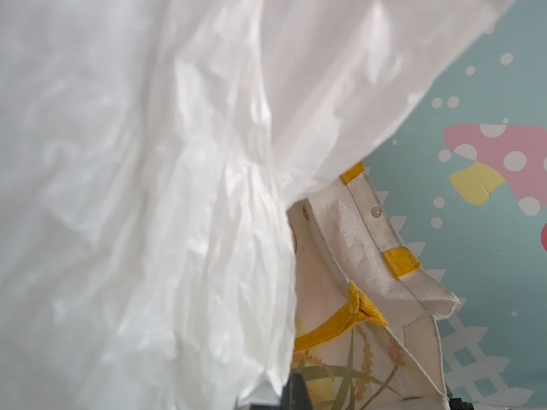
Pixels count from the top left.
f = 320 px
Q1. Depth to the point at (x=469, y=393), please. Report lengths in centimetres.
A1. 62.3

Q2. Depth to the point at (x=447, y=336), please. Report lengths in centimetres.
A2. 63.4

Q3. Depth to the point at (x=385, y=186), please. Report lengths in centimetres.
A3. 67.2

